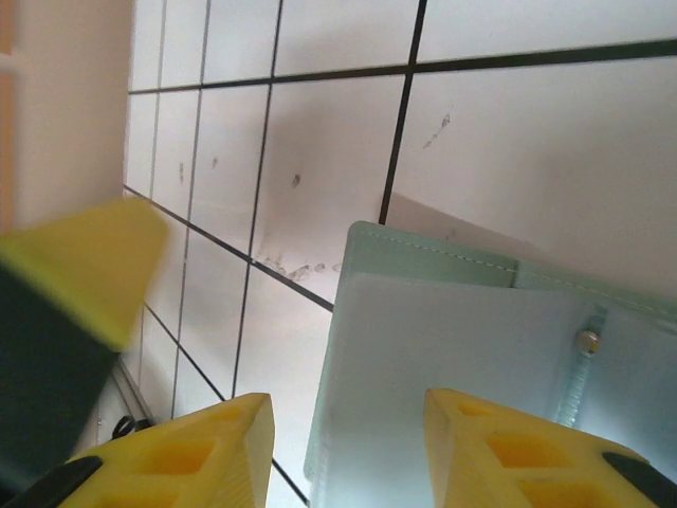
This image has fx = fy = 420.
Quick sanity check: the spot at (147, 67) more than 20 cm out from the camera?
Yes.
Quick sanity check: the spot at (563, 43) more than 9 cm out from the camera?
Yes.
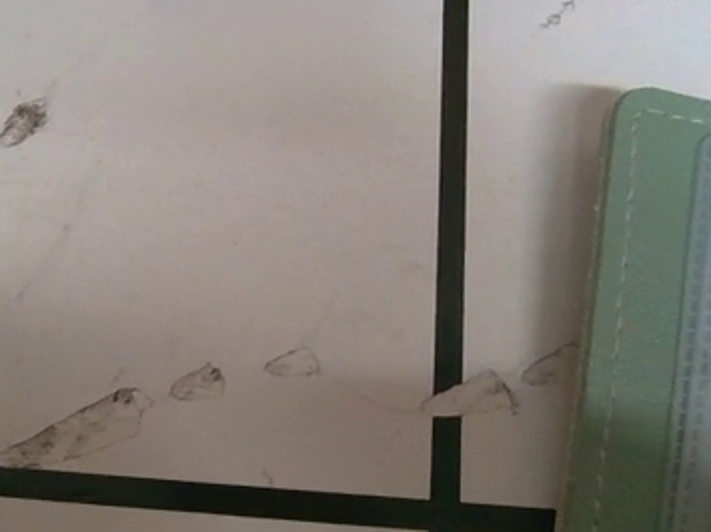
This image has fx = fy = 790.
Quick sanity check: the spot at (709, 433) more than 5.3 cm out from the camera?
Yes.
Quick sanity check: the spot at (709, 457) more than 8 cm out from the camera?
Yes.
